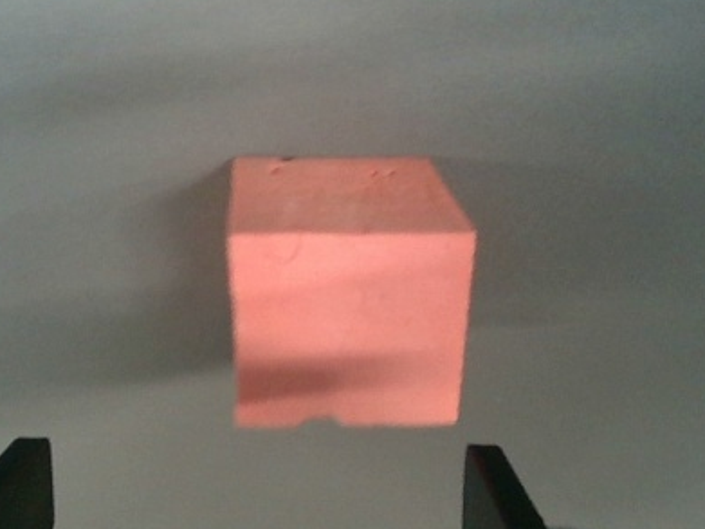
**Question:** How far does the orange block at [352, 251] sit to either side of the jaws?
a) right 0.9 inches b) left 0.9 inches
**Answer:** a

**Question:** quick one: wrist camera frame, up or down for the fingers to point at the orange block at [352, 251]
a) down b) up
**Answer:** b

**Question:** How far does the arm still need to advance before the fingertips are even with the orange block at [352, 251]?
**Answer:** 0.4 inches

